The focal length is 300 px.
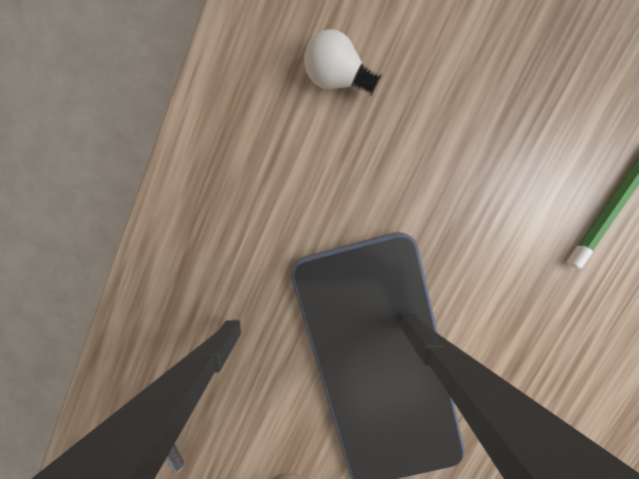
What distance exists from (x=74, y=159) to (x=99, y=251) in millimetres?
263

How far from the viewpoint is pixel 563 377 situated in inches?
7.46

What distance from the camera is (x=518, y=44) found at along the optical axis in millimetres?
162

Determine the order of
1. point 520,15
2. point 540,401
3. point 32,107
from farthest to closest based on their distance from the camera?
point 32,107, point 540,401, point 520,15

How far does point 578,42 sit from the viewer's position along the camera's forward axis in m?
0.161

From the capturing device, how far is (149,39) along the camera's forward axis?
0.768 meters

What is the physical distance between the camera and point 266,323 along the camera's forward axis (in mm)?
187

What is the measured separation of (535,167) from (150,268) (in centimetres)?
23.8

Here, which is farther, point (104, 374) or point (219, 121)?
point (104, 374)

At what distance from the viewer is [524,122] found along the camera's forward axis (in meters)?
0.168

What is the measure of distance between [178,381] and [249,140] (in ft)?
0.416

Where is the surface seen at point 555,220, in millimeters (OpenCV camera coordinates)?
(140, -12, 175)

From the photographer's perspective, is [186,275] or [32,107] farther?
[32,107]

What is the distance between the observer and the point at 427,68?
6.47 inches

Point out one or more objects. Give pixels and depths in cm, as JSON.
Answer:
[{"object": "phone", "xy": [376, 357], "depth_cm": 18.1}, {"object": "bulb", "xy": [336, 63], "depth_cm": 14.2}]

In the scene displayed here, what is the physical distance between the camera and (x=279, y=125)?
6.69 inches

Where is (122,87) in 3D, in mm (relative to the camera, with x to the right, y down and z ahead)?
(-523, -404, 786)

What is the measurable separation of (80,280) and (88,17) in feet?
2.325
